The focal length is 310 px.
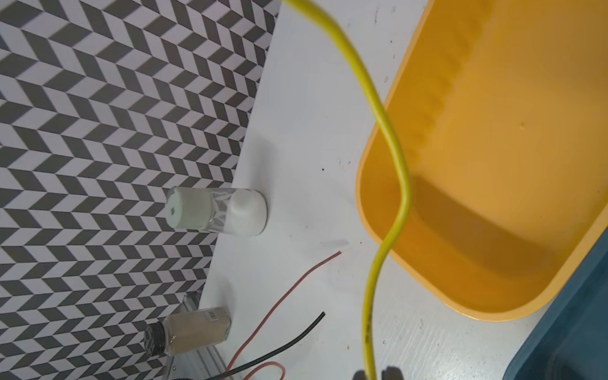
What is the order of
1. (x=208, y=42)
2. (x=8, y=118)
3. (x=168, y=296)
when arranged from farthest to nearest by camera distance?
(x=168, y=296) → (x=208, y=42) → (x=8, y=118)

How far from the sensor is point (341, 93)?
376 millimetres

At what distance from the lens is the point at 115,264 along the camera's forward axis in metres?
0.57

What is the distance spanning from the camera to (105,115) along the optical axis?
1.574 ft

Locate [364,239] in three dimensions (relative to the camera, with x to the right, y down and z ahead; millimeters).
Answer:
(68, 51, 324)

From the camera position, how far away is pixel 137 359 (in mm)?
672

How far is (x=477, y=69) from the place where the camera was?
24.5 cm

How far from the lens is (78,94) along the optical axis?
0.46 metres

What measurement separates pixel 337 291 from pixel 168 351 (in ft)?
0.93

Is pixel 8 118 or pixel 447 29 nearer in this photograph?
pixel 447 29

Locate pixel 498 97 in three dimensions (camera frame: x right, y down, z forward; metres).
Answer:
(0.161, -0.072, 0.234)

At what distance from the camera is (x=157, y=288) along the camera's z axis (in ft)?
2.04

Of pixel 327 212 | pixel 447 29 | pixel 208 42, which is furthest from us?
pixel 208 42

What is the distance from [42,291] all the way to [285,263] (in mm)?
385

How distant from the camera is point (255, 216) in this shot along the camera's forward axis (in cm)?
45.0

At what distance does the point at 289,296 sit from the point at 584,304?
0.31 m

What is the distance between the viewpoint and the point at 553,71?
208 millimetres

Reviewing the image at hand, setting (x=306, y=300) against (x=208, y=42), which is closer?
(x=306, y=300)

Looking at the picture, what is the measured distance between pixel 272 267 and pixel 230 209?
0.308ft

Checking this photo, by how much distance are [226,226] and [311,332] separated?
6.94 inches

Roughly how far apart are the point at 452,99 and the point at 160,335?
471 millimetres

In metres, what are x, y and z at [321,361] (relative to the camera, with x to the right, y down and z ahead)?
(0.022, 0.186, 0.343)
